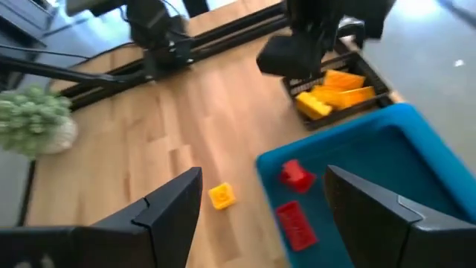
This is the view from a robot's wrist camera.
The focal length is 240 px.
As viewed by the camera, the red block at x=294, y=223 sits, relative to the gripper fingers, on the right.
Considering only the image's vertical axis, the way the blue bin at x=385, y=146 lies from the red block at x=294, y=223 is up.
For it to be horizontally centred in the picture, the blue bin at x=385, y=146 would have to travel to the left.
